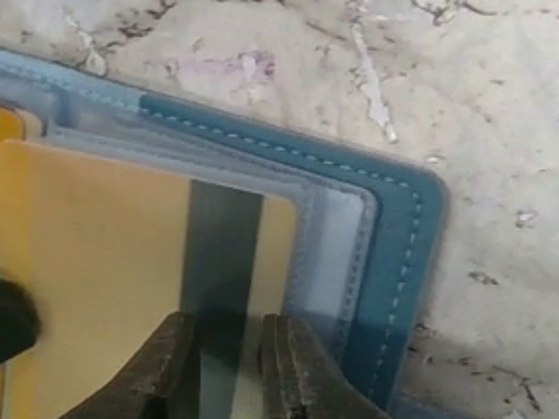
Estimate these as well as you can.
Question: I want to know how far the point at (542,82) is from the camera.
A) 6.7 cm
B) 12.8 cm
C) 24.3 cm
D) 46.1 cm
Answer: B) 12.8 cm

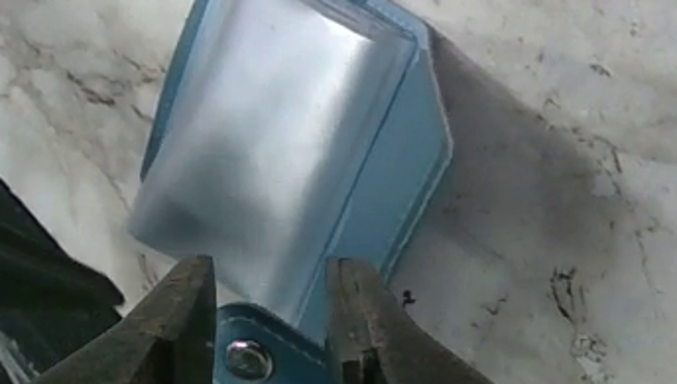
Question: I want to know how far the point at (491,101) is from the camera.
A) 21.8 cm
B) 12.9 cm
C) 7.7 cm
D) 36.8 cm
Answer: A) 21.8 cm

